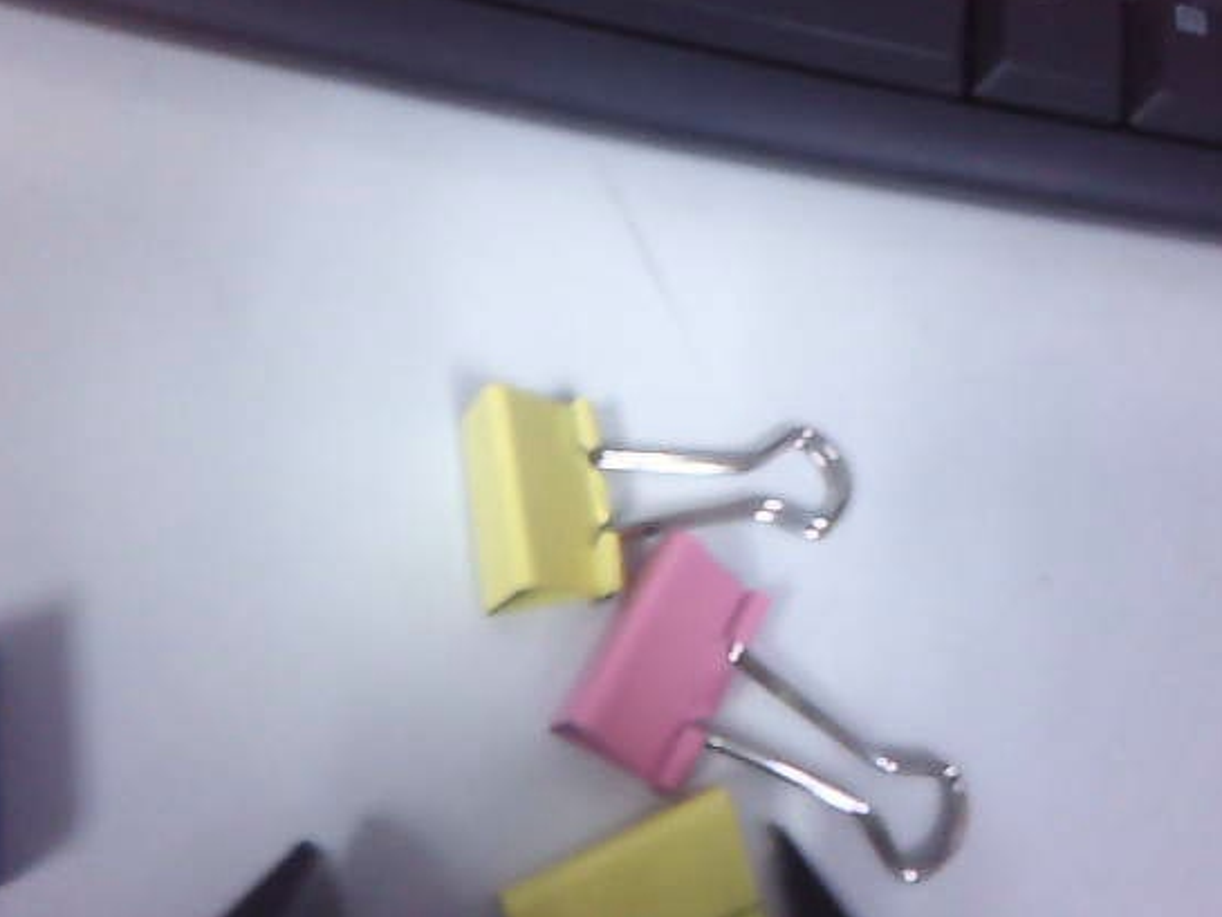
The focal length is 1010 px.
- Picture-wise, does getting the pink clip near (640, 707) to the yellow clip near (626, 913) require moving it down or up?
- Down
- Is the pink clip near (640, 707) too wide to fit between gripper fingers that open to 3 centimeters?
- Nope
